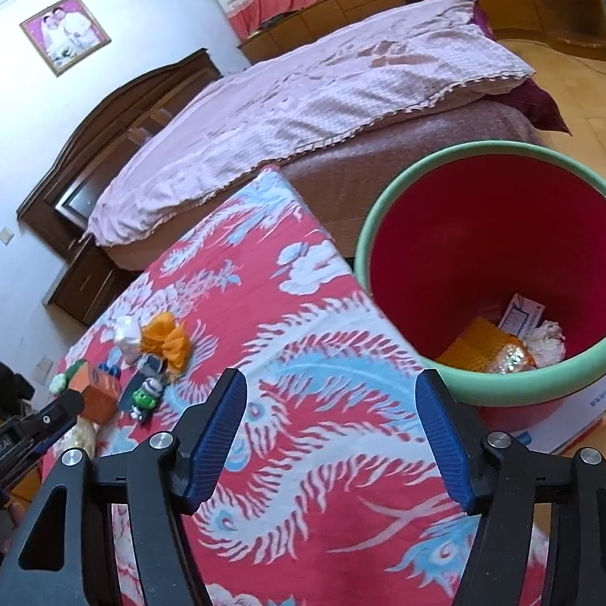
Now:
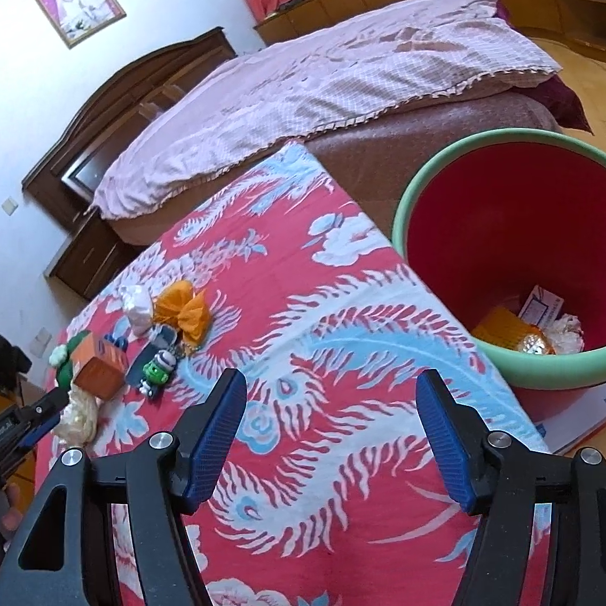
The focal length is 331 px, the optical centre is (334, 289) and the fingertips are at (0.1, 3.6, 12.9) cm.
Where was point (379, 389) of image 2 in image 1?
[334, 411]
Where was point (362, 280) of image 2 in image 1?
[322, 308]
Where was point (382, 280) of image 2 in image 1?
[340, 307]
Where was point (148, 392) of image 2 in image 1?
[139, 416]
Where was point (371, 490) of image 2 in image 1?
[328, 504]
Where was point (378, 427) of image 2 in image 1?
[333, 447]
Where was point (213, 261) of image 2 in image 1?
[194, 292]
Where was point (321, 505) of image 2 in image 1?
[286, 517]
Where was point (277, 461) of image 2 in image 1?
[248, 477]
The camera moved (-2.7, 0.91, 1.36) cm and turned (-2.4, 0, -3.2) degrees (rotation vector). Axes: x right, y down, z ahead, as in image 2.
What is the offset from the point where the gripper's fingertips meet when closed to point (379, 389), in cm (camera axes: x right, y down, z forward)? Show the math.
Same point in image 1: (334, 411)
Lens distortion: small
Corrected for the turn = (334, 411) rotated by (2.4, 0, 3.2) degrees = (328, 395)
Shift in x = 328 − 379 = -51 px
Pixels from centre = 328 − 334 = -6 px
Depth = (focal length × move right − pixels from centre × move ahead) / shift = (331 × (-2.7) − (-6) × 1.36) / (-51) = (-893.7 − (-8.16)) / (-51) = -885.54 / (-51) = 17.4 cm
Right of the camera ≈ 2.5 cm
Down from the camera ≈ 5.5 cm
Offset = (right, down, depth) − fingertips = (2.5, 5.5, 17.4) − (0.1, 3.6, 12.9) = (2.4, 1.9, 4.5) cm
Is that point where the fingertips would close? no
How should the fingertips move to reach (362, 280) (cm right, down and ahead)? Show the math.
Same point in image 1: (322, 308)
Lens distortion: small
Corrected for the turn = (322, 308) rotated by (2.4, 0, 3.2) degrees = (321, 293)
Shift in x = 321 − 362 = -41 px
Pixels from centre = 321 − 334 = -13 px
Depth = (focal length × move right − pixels from centre × move ahead) / shift = (331 × (-2.7) − (-13) × 1.36) / (-41) = (-893.7 − (-17.68)) / (-41) = -876.02 / (-41) = 21.4 cm
Right of the camera = (x − centre x) × depth / focal length = (362 − 334) × 21.4 / 331 = 1.8 cm
Down from the camera = (y − centre y) × depth / focal length = (280 − 289) × 21.4 / 331 = -0.6 cm
Offset = (right, down, depth) − fingertips = (1.8, -0.6, 21.4) − (0.1, 3.6, 12.9) = (1.7, -4.2, 8.5) cm
Is that point where the fingertips would close? no
